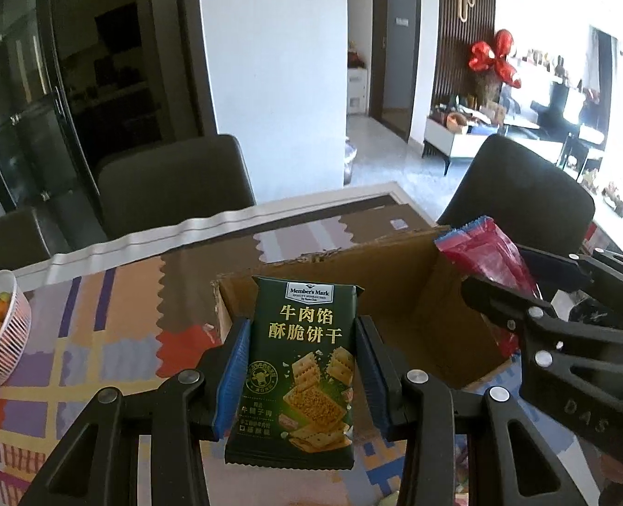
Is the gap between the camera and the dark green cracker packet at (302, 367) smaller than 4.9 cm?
no
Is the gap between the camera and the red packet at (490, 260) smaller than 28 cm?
yes
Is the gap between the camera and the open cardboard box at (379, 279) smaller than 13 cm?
no
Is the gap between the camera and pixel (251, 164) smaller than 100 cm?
no
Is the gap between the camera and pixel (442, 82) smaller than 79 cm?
no
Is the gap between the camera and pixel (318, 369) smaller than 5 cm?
no
